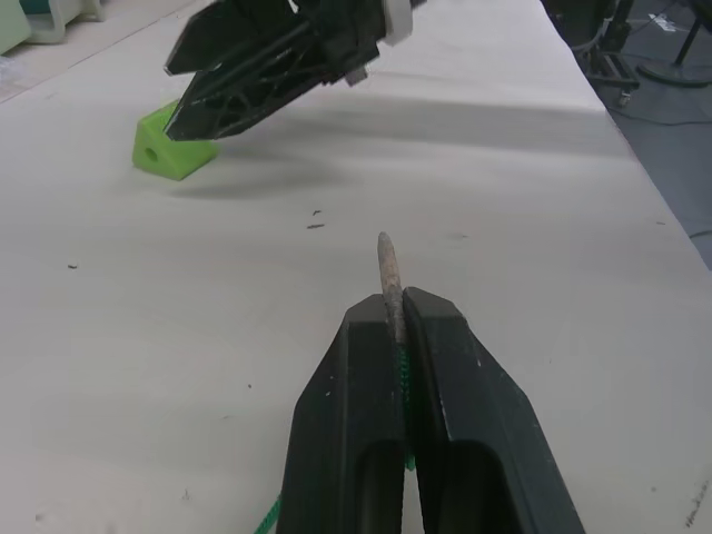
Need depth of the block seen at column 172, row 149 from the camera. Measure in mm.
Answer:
Estimated at 210 millimetres.
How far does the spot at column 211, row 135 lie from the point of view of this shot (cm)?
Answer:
Approximately 20.1 centimetres.
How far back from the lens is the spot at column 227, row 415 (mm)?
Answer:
Maybe 124 millimetres.
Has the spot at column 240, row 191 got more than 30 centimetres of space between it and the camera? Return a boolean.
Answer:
false
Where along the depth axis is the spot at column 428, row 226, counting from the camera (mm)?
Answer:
Maybe 191 millimetres.
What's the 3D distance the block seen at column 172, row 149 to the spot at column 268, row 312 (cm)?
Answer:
10.8 centimetres or so.
